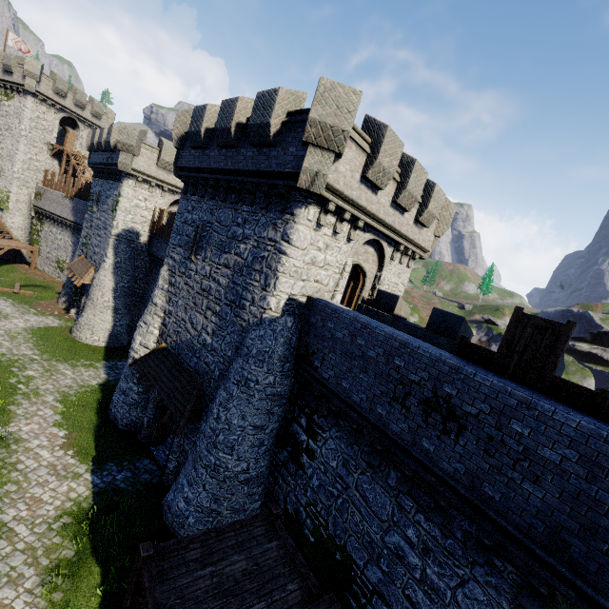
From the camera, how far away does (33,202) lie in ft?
127

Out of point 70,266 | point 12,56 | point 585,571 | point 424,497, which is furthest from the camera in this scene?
point 12,56

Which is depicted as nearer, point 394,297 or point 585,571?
point 585,571

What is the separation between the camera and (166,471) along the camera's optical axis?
14.2 metres

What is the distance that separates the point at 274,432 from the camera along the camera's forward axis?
40.3ft

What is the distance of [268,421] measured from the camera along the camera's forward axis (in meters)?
11.6

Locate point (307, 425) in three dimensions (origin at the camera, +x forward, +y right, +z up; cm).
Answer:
(1153, 13, -459)

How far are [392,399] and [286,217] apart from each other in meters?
6.97

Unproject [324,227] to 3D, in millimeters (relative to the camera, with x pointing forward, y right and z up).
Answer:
(11430, 768, 2875)

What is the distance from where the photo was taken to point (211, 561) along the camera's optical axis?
26.3 ft

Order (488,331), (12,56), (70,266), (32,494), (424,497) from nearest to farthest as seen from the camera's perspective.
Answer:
(424,497) < (32,494) < (70,266) < (12,56) < (488,331)

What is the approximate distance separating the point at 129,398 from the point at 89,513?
647cm

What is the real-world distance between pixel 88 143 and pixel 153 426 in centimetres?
2812

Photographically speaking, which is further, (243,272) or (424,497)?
(243,272)

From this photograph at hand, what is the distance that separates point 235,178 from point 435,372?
10.5 metres

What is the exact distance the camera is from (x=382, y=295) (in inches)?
570

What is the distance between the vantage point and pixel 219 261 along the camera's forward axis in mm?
13508

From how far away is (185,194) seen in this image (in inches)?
643

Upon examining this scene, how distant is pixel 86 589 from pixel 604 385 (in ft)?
263

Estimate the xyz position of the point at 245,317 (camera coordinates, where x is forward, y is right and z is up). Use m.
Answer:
(11.90, -2.32, -0.50)

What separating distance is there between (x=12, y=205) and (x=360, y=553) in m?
50.5

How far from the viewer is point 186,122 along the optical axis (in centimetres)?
1577

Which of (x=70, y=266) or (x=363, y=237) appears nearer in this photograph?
(x=363, y=237)
